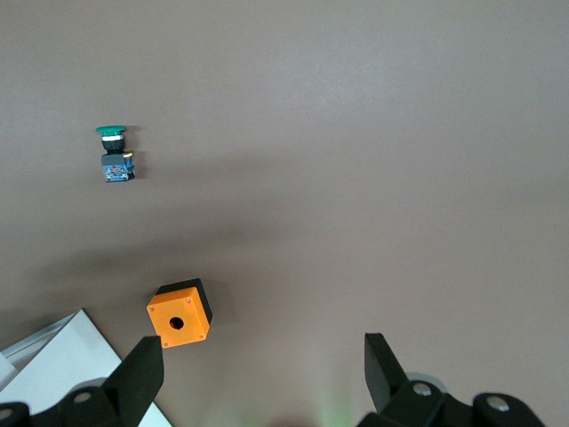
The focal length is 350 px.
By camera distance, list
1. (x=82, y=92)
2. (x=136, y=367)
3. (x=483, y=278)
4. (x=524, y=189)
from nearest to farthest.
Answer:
(x=136, y=367), (x=82, y=92), (x=524, y=189), (x=483, y=278)

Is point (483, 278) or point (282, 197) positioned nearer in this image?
point (282, 197)

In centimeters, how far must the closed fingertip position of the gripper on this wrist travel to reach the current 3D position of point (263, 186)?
38.2

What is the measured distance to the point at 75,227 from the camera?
541mm

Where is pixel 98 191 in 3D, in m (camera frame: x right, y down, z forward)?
(-0.290, -0.036, 0.527)

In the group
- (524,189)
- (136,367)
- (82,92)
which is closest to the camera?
(136,367)

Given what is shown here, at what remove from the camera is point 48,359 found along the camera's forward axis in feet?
1.543

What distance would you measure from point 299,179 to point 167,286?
0.281 meters

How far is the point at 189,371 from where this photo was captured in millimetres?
622

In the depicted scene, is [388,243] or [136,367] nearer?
[136,367]

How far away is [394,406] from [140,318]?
1.899ft

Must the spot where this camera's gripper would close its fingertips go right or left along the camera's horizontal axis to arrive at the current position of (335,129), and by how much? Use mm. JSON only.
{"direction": "right", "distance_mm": 84}

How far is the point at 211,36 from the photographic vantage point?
0.471m

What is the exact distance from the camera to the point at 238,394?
63.9cm

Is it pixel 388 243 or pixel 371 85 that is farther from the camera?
pixel 388 243

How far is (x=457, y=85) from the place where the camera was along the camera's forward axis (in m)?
0.496

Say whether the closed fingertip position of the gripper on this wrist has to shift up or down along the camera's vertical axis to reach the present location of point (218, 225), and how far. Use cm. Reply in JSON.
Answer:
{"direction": "up", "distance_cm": 4.3}

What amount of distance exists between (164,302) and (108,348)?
17.7 centimetres

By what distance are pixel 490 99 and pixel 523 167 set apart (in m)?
0.122

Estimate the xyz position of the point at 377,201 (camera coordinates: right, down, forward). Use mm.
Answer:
(143, -21, 541)

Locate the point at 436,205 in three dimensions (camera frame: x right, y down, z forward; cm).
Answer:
(23.9, -1.6, 54.6)

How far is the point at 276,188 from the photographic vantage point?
532 mm

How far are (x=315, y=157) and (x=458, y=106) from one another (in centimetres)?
22.3

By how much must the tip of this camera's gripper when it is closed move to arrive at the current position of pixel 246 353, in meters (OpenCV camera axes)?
(-0.060, 0.188, 0.451)

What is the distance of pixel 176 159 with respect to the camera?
0.516m

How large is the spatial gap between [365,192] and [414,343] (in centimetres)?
29.9

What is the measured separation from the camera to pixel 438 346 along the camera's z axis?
0.621m
